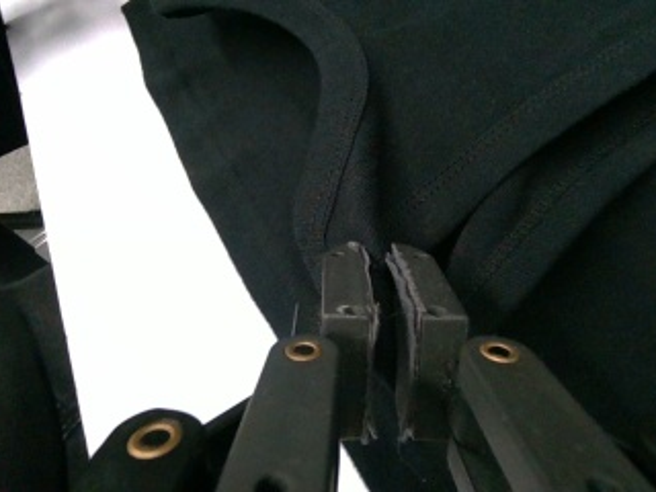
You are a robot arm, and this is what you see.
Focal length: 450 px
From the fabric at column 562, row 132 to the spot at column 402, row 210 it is 48 millimeters.
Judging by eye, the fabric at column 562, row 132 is 121 millimeters from the camera.
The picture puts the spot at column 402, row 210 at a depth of 126 millimeters.
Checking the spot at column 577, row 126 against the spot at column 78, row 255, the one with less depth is the spot at column 577, row 126.
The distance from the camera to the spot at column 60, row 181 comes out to 241 millimeters.
